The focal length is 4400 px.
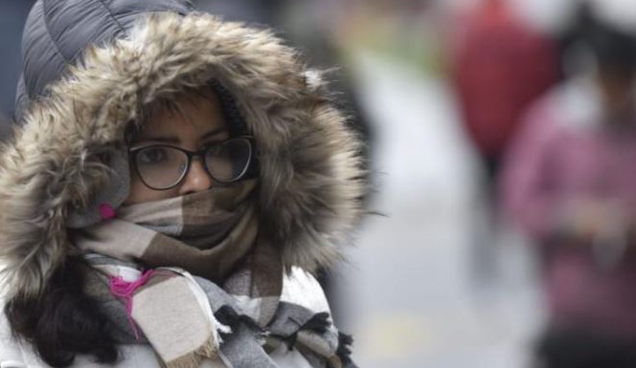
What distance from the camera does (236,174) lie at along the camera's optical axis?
20.8ft

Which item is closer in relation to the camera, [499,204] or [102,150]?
[102,150]

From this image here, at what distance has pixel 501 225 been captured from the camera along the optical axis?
2880 centimetres

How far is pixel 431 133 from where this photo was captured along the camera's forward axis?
4412 cm

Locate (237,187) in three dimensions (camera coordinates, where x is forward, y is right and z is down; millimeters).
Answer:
(6339, -117, 6)

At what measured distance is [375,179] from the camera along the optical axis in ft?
27.1

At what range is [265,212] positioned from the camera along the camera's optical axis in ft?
21.1

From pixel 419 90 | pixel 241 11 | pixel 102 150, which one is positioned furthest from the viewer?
pixel 419 90

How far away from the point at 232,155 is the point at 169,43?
0.31m

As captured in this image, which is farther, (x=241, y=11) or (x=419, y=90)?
(x=419, y=90)

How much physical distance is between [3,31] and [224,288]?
794cm

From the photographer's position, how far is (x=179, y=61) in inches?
240

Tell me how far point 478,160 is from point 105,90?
2083cm

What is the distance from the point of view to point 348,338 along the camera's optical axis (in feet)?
21.7

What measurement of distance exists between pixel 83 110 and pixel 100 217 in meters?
0.18

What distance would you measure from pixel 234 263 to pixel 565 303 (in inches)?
301

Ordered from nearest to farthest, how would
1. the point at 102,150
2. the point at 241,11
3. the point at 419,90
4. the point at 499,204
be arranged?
the point at 102,150 < the point at 241,11 < the point at 499,204 < the point at 419,90

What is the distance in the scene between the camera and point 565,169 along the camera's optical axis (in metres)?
14.2

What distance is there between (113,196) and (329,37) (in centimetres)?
865

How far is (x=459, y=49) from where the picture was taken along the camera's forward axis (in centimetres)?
2635

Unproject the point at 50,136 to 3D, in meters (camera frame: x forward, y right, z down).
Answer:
(6.06, -0.37, -0.07)

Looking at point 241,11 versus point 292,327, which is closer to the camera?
point 292,327

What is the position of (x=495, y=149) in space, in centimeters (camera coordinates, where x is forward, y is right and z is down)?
(2608, 105, -20)
